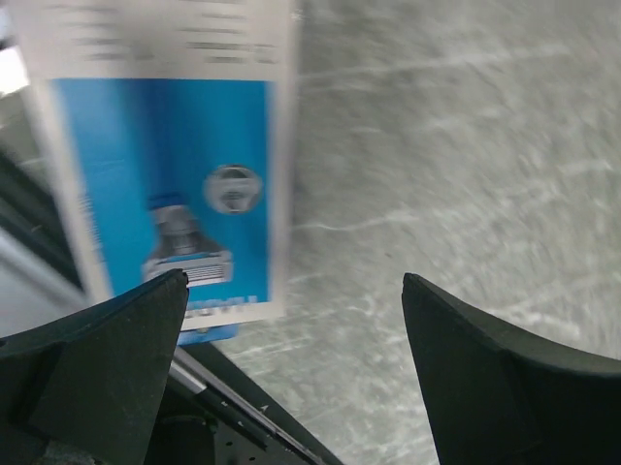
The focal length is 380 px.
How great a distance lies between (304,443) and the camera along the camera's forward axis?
1.330ft

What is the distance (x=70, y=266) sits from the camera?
23.3 centimetres

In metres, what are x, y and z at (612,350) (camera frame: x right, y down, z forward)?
(0.380, 0.144, 0.470)

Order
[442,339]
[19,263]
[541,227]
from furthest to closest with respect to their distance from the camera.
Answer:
[541,227], [19,263], [442,339]

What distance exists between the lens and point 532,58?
0.787 ft

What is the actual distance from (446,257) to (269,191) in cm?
17.8

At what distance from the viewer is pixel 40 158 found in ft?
0.655

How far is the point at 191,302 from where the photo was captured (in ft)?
0.749

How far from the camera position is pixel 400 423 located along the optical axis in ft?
1.423

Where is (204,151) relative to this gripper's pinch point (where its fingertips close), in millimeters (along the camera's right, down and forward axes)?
(-45, -58, 34)

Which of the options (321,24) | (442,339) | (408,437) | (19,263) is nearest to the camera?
(442,339)

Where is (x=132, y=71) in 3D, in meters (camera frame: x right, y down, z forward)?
(-0.074, -0.069, 0.158)

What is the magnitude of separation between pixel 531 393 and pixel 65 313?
0.272m

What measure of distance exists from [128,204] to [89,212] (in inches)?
0.73

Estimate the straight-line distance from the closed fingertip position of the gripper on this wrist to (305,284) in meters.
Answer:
0.142

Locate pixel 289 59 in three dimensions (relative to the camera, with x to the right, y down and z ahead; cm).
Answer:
(-0.9, -8.0, 17.2)

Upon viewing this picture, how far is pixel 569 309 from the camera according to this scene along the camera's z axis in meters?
0.399

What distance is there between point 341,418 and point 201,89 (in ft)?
1.159

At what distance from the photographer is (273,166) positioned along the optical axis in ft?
0.643

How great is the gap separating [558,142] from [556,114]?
24mm

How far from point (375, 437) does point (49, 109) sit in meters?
0.441

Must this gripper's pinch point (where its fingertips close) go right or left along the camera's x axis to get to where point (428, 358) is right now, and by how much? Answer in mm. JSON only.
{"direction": "right", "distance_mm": 42}

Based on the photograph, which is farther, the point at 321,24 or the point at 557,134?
the point at 557,134

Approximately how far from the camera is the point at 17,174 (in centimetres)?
20.1

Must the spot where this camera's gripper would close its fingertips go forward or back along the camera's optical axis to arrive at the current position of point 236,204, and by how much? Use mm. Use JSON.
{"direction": "forward", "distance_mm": 53}

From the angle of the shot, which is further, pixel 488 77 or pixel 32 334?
pixel 488 77

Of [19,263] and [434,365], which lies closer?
[434,365]
